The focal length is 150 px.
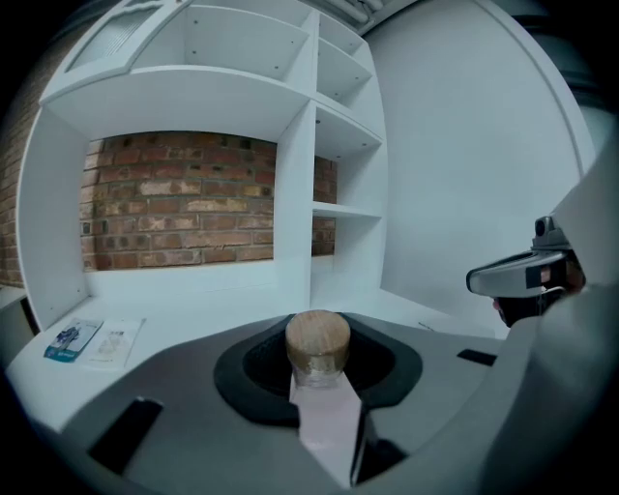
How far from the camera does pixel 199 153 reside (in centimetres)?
37.5

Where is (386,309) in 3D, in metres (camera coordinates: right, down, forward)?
(0.195, 0.163, 0.333)

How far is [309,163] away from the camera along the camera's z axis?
275mm

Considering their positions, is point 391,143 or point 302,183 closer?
point 302,183

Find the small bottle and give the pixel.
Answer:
(317,351)

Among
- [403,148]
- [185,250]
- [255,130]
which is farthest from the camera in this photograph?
[403,148]

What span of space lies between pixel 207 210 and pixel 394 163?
2.942ft

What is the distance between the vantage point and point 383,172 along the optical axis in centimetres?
40.8

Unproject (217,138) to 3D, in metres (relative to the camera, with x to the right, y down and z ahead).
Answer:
(-0.328, -0.380, 0.393)

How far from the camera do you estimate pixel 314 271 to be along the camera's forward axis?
1.942 ft

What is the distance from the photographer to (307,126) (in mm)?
268

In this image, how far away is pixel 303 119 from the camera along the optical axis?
0.914ft

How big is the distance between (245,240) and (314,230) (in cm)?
30.5

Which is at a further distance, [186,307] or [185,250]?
[185,250]

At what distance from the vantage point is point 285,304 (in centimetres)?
36.5

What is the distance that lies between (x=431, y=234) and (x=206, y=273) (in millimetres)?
889

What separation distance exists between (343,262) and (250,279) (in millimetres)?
361

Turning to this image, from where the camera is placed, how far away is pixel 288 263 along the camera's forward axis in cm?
37.6
